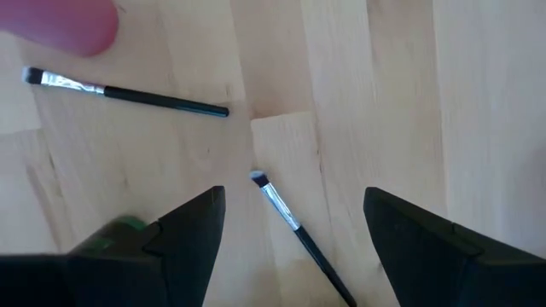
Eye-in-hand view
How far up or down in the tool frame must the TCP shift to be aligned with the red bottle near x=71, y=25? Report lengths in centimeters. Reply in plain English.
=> The up/down move of the end effector in its own frame that lines it up with the red bottle near x=71, y=25 is 6.7 cm up.
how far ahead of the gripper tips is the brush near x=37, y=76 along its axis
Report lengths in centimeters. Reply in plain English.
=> Projected onto the approach axis, the distance from the fingertips to the brush near x=37, y=76 comes to 9.0 cm.
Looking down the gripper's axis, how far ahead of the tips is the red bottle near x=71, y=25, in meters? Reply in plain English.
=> The red bottle near x=71, y=25 lies ahead of the gripper tips, along the gripper axis, by 0.061 m.
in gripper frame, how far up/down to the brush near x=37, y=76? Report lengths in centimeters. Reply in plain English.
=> The up/down move of the end effector in its own frame that lines it up with the brush near x=37, y=76 is 3.8 cm up.
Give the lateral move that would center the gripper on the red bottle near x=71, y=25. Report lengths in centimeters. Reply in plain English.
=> The left/right gap between the gripper fingers and the red bottle near x=71, y=25 measures 11.5 cm to the left.
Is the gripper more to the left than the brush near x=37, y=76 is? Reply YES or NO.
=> NO
